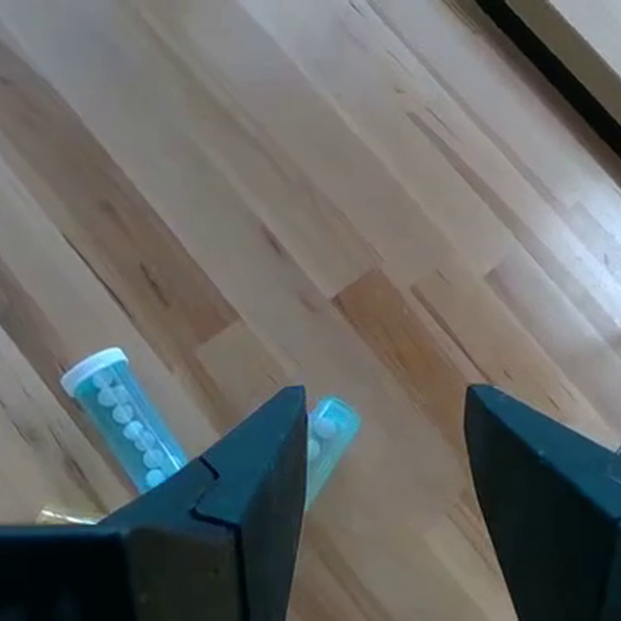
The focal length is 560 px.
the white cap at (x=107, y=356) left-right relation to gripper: Left
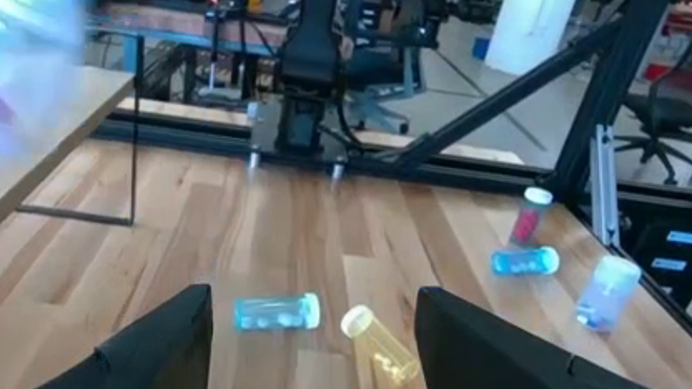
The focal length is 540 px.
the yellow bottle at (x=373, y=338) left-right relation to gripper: Right
